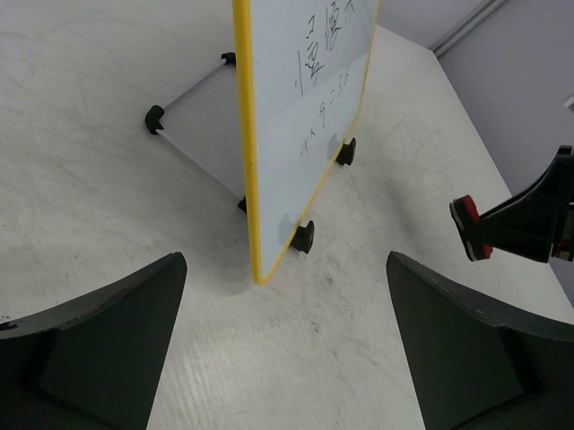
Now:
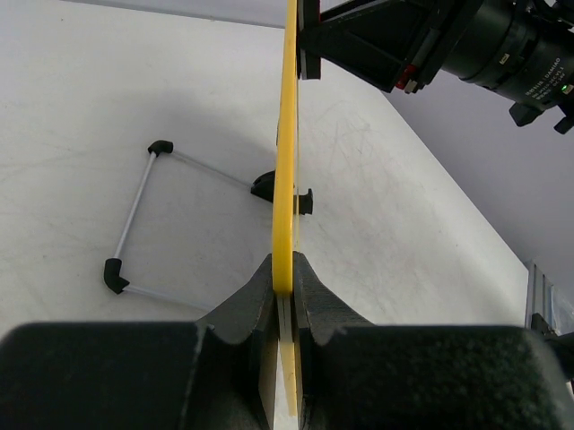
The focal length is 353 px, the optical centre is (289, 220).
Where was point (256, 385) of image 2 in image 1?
on the gripper
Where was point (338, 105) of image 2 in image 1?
[414, 102]
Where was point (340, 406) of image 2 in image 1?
on the gripper
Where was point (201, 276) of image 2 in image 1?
[219, 152]
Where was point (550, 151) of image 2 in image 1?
out of view
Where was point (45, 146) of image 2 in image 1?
[136, 13]
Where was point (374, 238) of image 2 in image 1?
[405, 214]
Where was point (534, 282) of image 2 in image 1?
out of view
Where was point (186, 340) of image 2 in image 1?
on the gripper
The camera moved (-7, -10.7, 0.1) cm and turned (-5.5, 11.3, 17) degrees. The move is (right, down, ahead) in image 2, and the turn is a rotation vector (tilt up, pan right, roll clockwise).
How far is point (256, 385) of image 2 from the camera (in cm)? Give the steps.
Match in image 1: it moves with the camera, so can't triangulate
Estimated depth ≈ 5.5 cm
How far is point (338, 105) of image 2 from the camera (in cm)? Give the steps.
Match in image 1: (414, 102)
Lens distortion: small
Corrected for the turn = (414, 102) rotated by (5.5, -11.3, -17) degrees = (300, 47)
Shift in y = 47 − 105 = -58 px
Pixels from centre = 47 − 220 = -173 px
Depth = (focal length × move down − pixels from centre × move ahead) / shift = (353 × (-10.7) − (-173) × 0.1) / (-58) = (-3777.1 − (-17.3)) / (-58) = -3759.8 / (-58) = 64.8 cm
